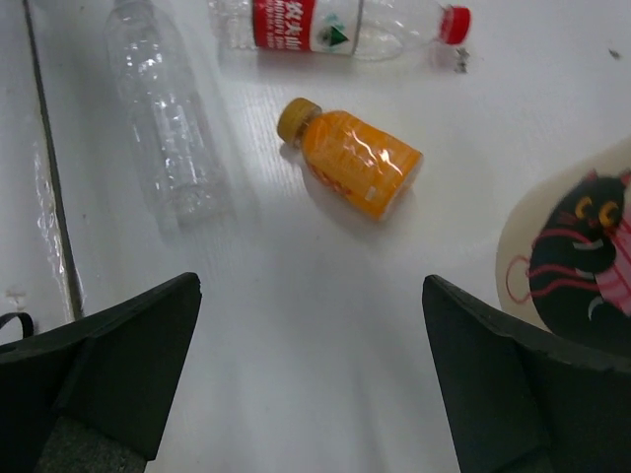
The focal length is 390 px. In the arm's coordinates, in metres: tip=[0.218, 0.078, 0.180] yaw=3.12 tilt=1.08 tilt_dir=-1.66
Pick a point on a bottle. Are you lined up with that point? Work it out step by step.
Bottle: at (369, 167)
Going straight down, the gripper lands at: (293, 300)
Offset right in the picture ≈ 0.052 m
Offset up in the picture ≈ 0.096 m
Picture right, in the arm's axes = (cos(yaw), sin(yaw)) = (cos(3.12), sin(3.12)) = (-1.000, 0.022)
Picture up, in the arm's axes = (-sin(yaw), cos(yaw)) = (-0.022, -1.000)
Move = offset right · picture right + offset up · picture up = 0.052 · (-1.000, 0.022) + 0.096 · (-0.022, -1.000) = (-0.054, -0.095) m
Goal = tip + move = (0.218, 0.078) + (-0.054, -0.095) = (0.164, -0.017) m
Length of the move = √((-0.054)² + (-0.095)²) = 0.109 m
Lined up (within 0.02 m)? 0.109 ≥ 0.02, so no
